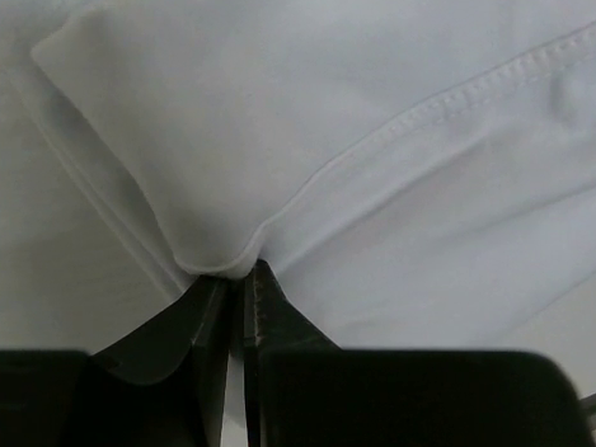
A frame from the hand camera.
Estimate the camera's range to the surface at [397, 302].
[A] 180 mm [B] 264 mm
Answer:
[A] 180 mm
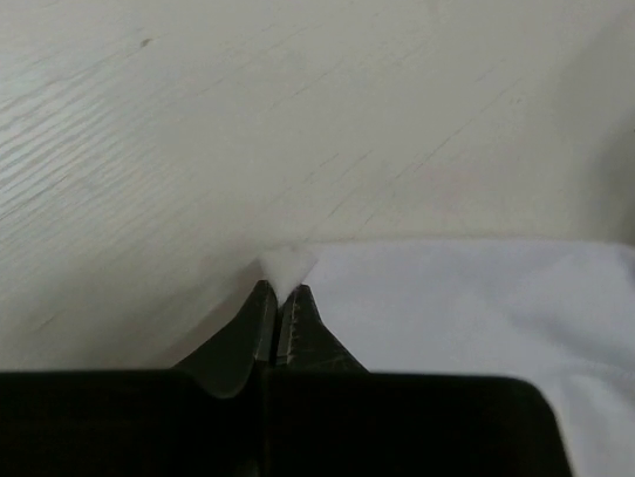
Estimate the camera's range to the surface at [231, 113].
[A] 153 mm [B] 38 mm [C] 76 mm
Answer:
[A] 153 mm
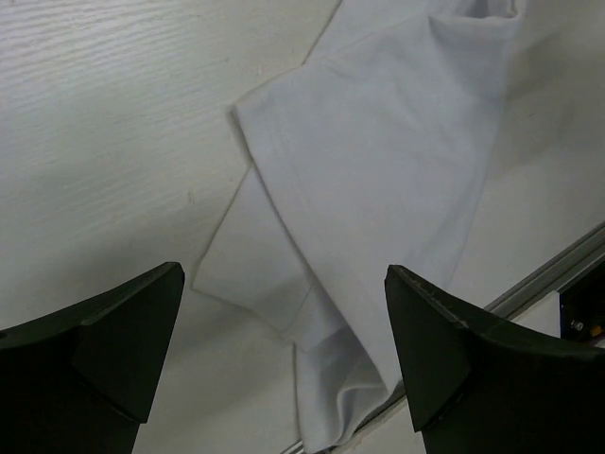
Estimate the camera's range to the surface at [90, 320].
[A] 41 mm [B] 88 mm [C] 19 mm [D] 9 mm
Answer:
[B] 88 mm
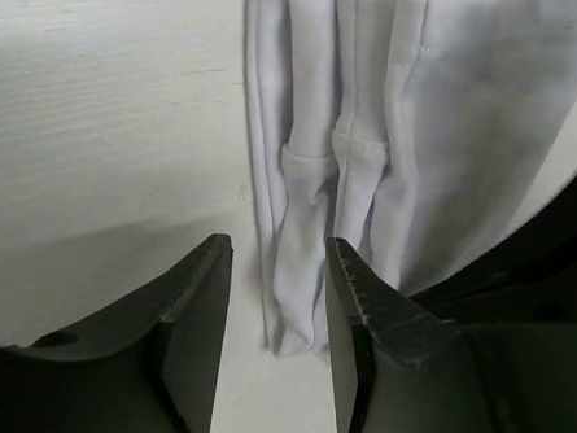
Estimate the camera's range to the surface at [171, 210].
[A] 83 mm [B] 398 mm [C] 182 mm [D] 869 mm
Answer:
[C] 182 mm
